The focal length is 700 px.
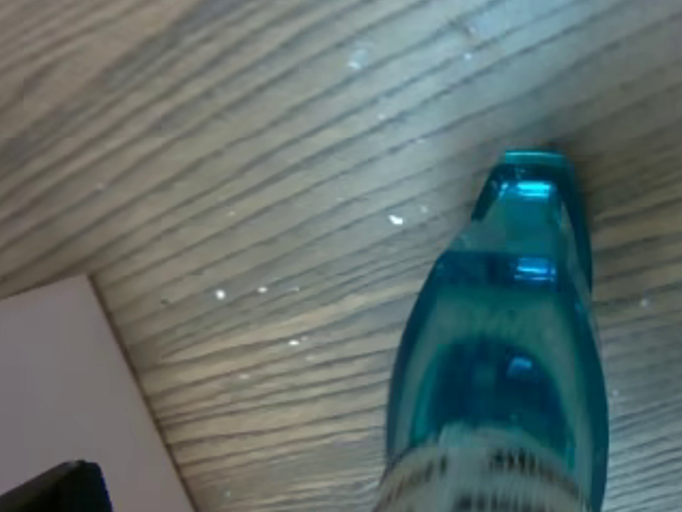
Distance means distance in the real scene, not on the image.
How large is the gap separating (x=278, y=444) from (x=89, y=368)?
0.252ft

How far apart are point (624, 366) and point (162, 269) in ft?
0.58

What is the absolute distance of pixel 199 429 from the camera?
0.969ft

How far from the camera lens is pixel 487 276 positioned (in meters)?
0.11

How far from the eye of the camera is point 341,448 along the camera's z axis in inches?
10.96

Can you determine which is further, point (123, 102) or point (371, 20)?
point (123, 102)

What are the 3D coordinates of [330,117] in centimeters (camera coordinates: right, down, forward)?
(-0.3, -4.8, 24.3)

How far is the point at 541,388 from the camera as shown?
10.1cm

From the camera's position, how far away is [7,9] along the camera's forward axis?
268 mm

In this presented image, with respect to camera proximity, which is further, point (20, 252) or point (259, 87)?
point (20, 252)

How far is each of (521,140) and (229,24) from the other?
0.352ft

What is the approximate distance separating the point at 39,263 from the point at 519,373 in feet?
0.80

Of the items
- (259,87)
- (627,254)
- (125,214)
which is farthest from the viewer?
(125,214)

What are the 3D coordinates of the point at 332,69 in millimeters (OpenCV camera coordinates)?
(-2, -63, 238)

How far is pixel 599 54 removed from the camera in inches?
8.28

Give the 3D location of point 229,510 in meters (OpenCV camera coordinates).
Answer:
(-0.046, 0.107, 0.303)

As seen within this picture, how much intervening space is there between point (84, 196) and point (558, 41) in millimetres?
184

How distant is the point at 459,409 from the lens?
0.324 ft

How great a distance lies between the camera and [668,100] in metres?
0.21

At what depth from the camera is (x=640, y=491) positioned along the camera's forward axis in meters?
0.25

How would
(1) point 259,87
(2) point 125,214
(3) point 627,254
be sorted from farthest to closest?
(2) point 125,214
(1) point 259,87
(3) point 627,254

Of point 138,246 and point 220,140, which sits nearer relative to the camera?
point 220,140

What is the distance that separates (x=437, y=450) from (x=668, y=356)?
0.553 ft
